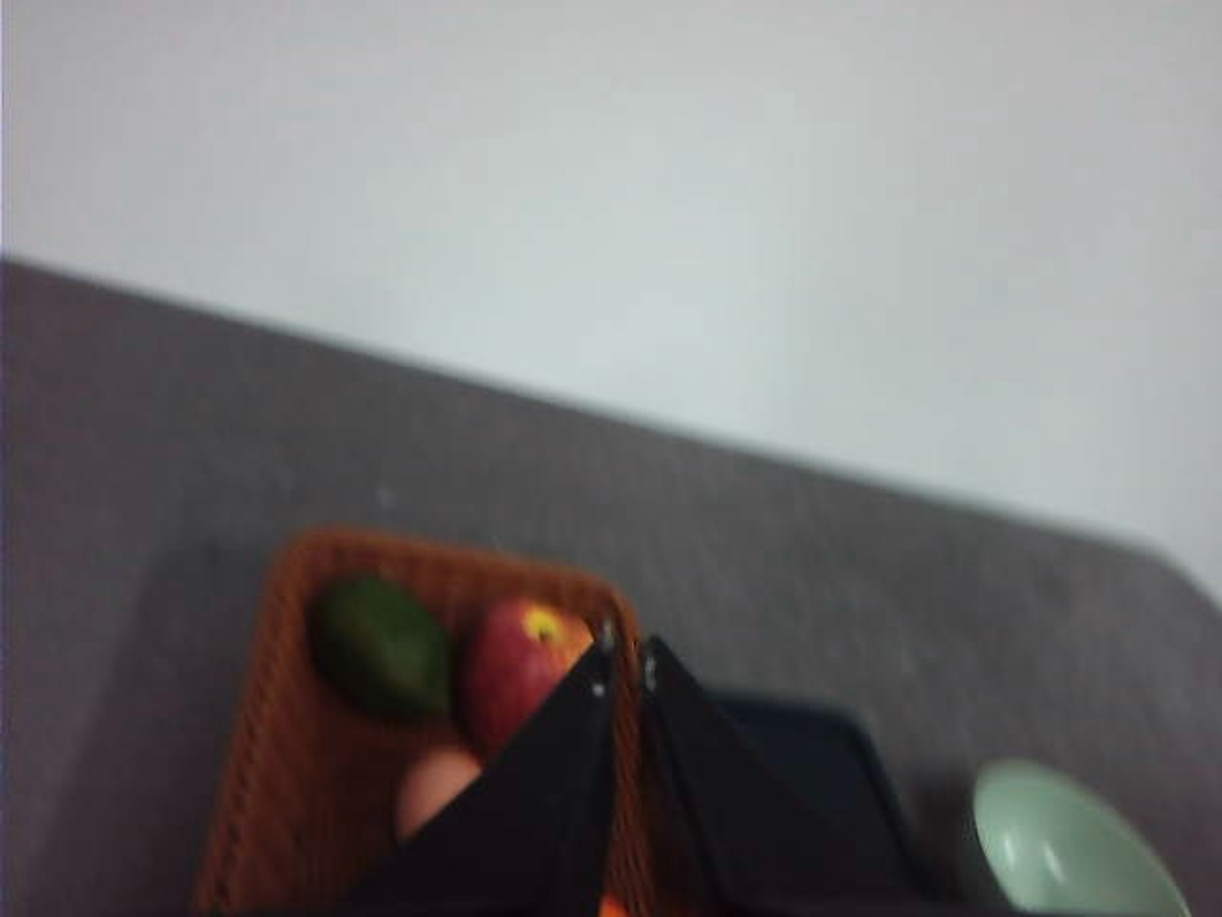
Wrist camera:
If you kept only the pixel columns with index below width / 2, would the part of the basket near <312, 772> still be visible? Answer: yes
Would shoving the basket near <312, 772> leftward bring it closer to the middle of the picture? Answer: no
